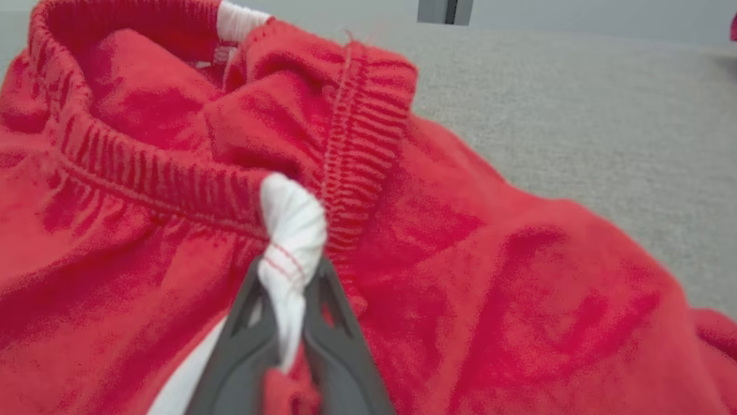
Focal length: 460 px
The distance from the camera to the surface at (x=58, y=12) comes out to 17 centimetres.
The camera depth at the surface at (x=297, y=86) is 15 centimetres.
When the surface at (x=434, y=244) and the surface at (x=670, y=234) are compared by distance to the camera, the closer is the surface at (x=434, y=244).
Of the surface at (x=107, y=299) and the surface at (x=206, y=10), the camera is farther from the surface at (x=206, y=10).
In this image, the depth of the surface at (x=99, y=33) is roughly 18 centimetres.
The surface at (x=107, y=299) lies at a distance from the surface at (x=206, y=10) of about 13 centimetres.
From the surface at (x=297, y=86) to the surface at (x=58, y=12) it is 10 centimetres.
